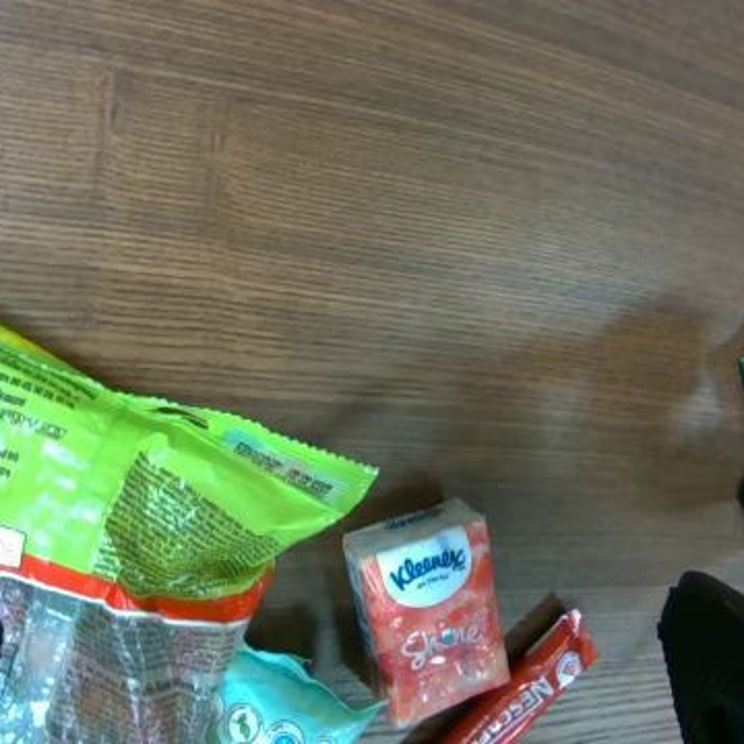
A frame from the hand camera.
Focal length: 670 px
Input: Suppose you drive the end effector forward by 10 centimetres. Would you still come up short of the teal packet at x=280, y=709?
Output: No
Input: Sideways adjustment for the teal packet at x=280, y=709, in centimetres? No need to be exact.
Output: left: 2
